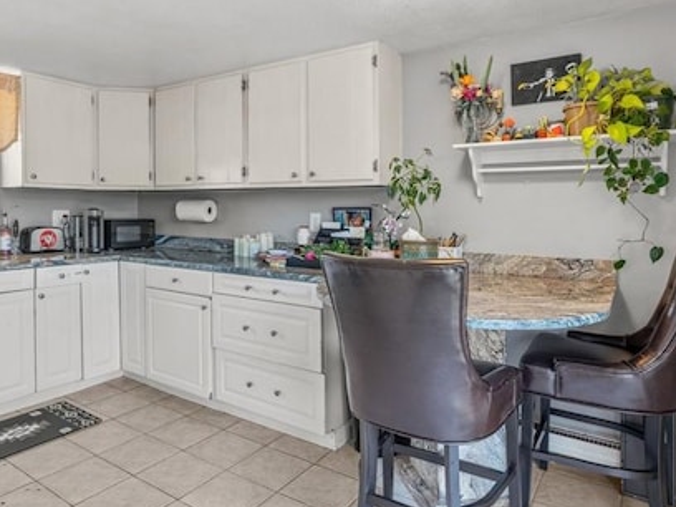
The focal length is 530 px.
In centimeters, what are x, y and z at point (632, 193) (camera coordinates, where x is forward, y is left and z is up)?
(255, -132, 28)

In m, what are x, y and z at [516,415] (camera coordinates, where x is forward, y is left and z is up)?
(1.92, -0.61, -0.56)

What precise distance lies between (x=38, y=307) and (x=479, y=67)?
2880 millimetres

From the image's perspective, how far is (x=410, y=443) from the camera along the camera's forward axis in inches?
87.6

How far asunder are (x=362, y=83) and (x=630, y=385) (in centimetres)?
190

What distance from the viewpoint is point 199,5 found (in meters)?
2.29

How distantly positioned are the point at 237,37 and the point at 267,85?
1.62 ft

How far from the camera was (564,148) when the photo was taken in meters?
2.56

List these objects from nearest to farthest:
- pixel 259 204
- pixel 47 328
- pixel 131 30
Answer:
1. pixel 131 30
2. pixel 47 328
3. pixel 259 204

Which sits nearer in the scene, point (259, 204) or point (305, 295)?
point (305, 295)

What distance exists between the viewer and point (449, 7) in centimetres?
242

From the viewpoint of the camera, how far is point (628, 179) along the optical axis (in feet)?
8.20

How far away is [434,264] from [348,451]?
1.58 meters

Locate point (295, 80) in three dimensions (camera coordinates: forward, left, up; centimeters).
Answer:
(310, 26, 103)

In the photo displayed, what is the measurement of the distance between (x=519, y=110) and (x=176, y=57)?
6.41ft

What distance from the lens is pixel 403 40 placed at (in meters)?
2.85

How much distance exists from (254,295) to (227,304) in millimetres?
212

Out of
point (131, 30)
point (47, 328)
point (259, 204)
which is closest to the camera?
point (131, 30)

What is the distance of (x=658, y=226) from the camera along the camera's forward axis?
8.26 feet

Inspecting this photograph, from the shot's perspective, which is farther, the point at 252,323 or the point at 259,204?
the point at 259,204

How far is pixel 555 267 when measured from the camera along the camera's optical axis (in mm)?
2698

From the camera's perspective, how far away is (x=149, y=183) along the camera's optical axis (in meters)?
3.81

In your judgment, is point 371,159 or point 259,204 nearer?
point 371,159
